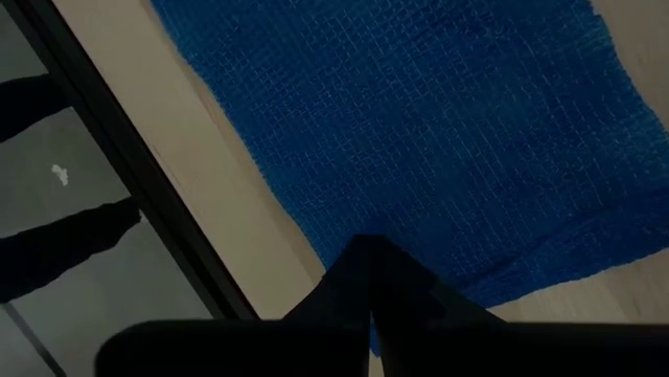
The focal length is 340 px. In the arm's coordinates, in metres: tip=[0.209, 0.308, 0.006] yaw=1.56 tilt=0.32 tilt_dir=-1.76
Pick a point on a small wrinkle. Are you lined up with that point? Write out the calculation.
Small wrinkle: at (511, 261)
Where the gripper would land: (373, 242)
Gap right in the image ≈ 0.043 m
Gap up in the image ≈ -0.001 m
Image right, in the arm's axes = (cos(yaw), sin(yaw)) = (cos(1.56), sin(1.56)) = (0.011, 1.000)
Image up, in the arm's axes = (-sin(yaw), cos(yaw)) = (-1.000, 0.011)
Move = gap right × image right + gap up × image up = 0.043 × (0.011, 1.000) + (-0.001) × (-1.000, 0.011) = (0.001, 0.043) m
Goal = tip + move = (0.209, 0.308) + (0.001, 0.043) = (0.210, 0.351) m
Length of the move = √(0.001² + 0.043²) = 0.043 m
Lined up (within 0.02 m)? 0.043 ≥ 0.02, so no
